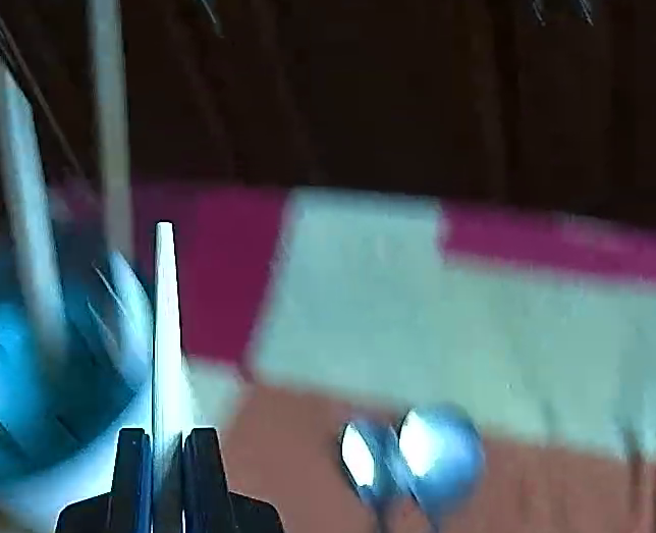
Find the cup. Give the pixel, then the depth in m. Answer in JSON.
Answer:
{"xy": [36, 413], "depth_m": 0.280}

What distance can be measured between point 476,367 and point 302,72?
21.50 inches

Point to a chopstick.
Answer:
[168,340]

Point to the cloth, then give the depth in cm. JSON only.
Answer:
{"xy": [502, 302], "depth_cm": 33.1}

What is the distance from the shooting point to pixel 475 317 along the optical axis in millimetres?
335

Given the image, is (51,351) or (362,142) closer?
(51,351)

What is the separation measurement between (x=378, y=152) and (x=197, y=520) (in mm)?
761

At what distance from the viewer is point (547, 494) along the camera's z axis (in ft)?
0.925

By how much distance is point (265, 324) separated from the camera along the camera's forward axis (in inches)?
14.81

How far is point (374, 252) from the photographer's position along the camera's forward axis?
36.3cm

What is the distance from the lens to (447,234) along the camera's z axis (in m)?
0.351

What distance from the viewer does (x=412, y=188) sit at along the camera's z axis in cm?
84.8

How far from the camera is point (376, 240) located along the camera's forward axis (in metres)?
0.364

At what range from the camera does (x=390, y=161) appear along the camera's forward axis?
2.724 ft

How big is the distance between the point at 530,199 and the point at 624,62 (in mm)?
231

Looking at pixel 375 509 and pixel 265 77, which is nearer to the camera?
pixel 375 509

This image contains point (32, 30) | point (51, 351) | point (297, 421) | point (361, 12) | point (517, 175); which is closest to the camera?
point (51, 351)

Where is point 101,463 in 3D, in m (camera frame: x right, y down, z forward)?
(-0.082, 0.074, 0.214)

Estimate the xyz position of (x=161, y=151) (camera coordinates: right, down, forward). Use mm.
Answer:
(-259, -184, 964)

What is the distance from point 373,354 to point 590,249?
5.28 inches
